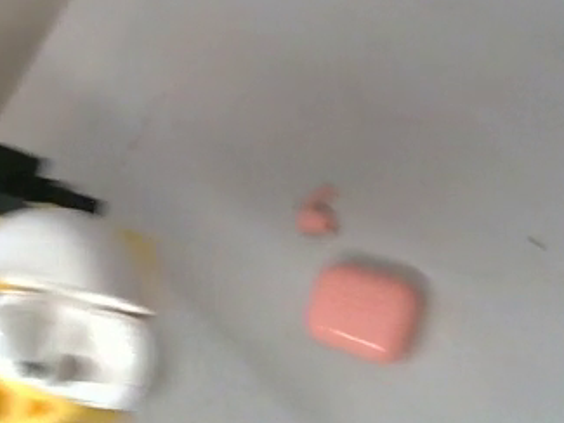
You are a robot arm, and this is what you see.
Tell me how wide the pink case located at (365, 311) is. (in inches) Approximately 2.2in.
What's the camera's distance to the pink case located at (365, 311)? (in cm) About 34.6cm.
